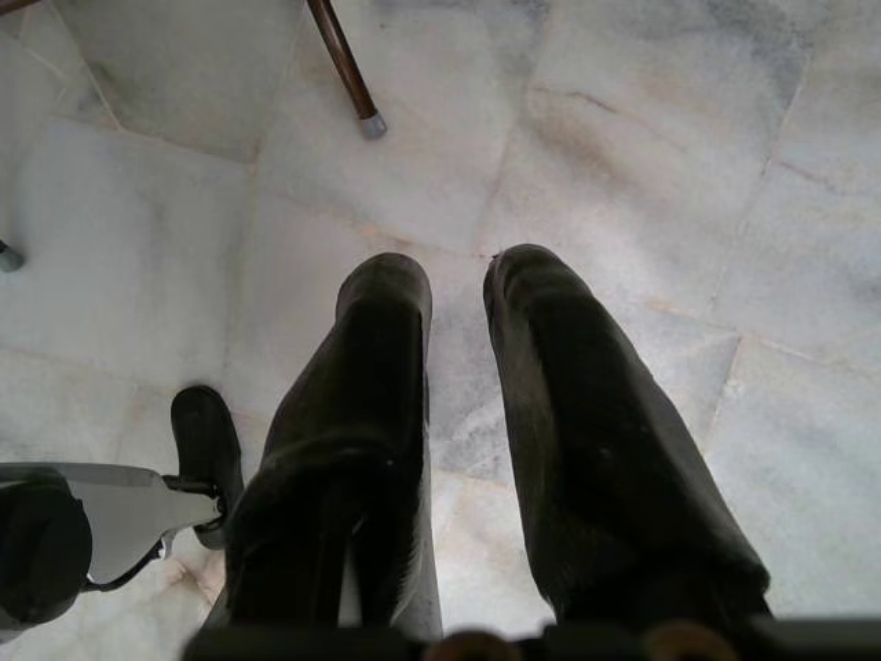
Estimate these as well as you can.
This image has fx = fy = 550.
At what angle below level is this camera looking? 85 deg
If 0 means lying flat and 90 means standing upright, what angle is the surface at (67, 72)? 0 deg
